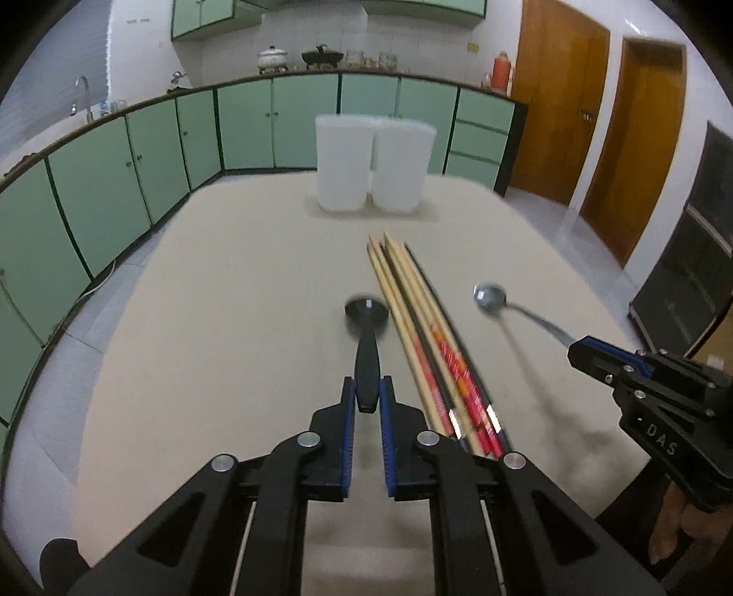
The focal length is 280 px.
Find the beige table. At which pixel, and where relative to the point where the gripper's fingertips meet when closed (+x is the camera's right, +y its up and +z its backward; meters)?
(206, 321), offset (-0.139, 0.027, -0.085)

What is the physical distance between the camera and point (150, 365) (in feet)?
0.582

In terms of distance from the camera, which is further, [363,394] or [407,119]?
[407,119]

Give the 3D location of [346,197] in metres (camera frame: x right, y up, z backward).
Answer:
(-0.026, 0.150, -0.347)

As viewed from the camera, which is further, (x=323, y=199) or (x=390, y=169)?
(x=323, y=199)

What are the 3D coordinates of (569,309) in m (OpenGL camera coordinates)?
(0.234, 0.003, -0.263)

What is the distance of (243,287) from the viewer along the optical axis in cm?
24.6

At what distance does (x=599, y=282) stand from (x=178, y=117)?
8.996ft

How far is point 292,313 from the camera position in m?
0.229

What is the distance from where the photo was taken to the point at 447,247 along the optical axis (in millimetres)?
318

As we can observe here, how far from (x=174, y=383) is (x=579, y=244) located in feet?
7.255

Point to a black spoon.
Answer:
(367, 316)

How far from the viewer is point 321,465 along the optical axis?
70 millimetres

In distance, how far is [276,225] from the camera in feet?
1.066

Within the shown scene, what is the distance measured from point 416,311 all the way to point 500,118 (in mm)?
1807

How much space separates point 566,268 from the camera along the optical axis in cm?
32.3

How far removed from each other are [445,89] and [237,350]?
182.3cm

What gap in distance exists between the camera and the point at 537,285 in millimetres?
286

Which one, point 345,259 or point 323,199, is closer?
point 345,259
